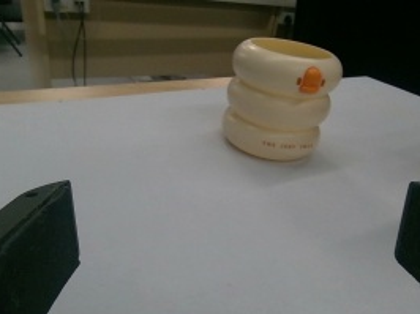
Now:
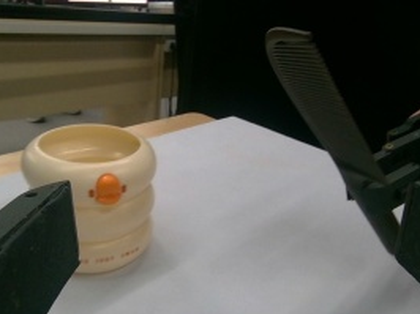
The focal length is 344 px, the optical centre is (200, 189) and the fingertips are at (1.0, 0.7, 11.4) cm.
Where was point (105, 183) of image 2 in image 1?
[310, 74]
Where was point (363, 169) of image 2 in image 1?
out of view
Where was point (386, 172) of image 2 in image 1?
out of view
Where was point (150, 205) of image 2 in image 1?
[326, 114]
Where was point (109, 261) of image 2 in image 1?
[291, 148]
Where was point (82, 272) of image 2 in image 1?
[263, 157]
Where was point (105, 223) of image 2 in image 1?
[292, 115]
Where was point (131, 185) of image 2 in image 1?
[328, 81]
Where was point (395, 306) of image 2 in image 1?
out of view
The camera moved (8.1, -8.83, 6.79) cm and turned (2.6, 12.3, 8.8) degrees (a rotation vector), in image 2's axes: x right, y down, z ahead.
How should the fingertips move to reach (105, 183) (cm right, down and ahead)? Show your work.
In image 1: (310, 74)
Lens distortion: small
Without the rotation = (310, 74) rotated by (-2.6, -12.3, -8.8) degrees = (216, 86)
Shift in x = 216 - 105 = 111 px
Pixels from centre = 216 - 200 = 16 px
Depth = (focal length * move right - pixels from centre * move ahead) / shift = (344 * 8.1 - 16 * 6.79) / 111 = (2786.4 - 108.64) / 111 = 2677.76 / 111 = 24.1 cm
Right of the camera = (x - centre x) * depth / focal length = (105 - 200) * 24.1 / 344 = -6.7 cm
Down from the camera = (y - centre y) * depth / focal length = (183 - 189) * 24.1 / 344 = -0.4 cm
From the fingertips = (right, down, depth) - fingertips = (-6.7, -0.4, 24.1) - (1.0, 0.7, 11.4) = (-7.7, -1.1, 12.7) cm
Is that point where the fingertips would close? no
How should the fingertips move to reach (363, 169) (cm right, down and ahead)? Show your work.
In image 1: out of view, so can't triangulate
Depth ~ 21.1 cm
Right of the camera = (x - centre x) * depth / focal length = (363 - 200) * 21.1 / 344 = 10.0 cm
Down from the camera = (y - centre y) * depth / focal length = (169 - 189) * 21.1 / 344 = -1.2 cm
From the fingertips = (right, down, depth) - fingertips = (10.0, -1.2, 21.1) - (1.0, 0.7, 11.4) = (9.0, -1.9, 9.7) cm
Is that point where the fingertips would close? no
